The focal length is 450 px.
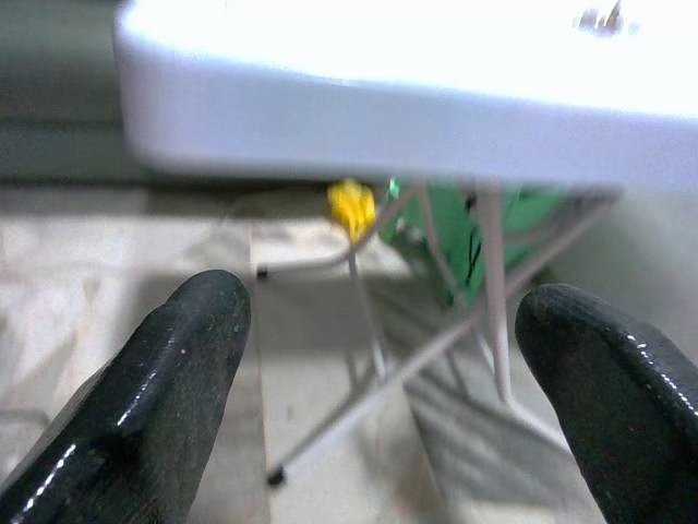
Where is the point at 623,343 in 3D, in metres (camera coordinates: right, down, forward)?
(0.043, 0.013, 0.070)

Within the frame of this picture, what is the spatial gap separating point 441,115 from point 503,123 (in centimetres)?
2.8

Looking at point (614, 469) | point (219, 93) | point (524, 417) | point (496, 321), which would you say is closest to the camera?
point (614, 469)

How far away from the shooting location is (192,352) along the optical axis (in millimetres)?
69

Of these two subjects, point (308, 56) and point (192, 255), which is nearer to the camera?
point (308, 56)

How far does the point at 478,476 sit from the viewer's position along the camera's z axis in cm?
81.2

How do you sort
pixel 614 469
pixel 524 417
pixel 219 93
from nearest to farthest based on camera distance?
pixel 614 469, pixel 219 93, pixel 524 417

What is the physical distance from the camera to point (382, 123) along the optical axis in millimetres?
169

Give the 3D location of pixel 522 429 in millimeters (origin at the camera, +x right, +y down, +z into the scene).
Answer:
(341, 340, 883)

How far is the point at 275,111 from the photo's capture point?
6.26 inches

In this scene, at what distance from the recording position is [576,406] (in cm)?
8.1

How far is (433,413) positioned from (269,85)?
833 millimetres

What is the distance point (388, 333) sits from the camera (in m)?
1.016

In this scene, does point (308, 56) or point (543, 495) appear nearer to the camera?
point (308, 56)

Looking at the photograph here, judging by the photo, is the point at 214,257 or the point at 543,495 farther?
the point at 214,257

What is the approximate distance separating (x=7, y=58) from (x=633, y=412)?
113.0 cm

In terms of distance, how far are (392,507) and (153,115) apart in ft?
2.548

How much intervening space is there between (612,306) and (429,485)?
817 millimetres

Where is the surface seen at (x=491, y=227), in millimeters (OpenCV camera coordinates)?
(166, -40, 531)

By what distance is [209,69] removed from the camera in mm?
148

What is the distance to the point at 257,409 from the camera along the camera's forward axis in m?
0.823

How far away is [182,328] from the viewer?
0.071 metres
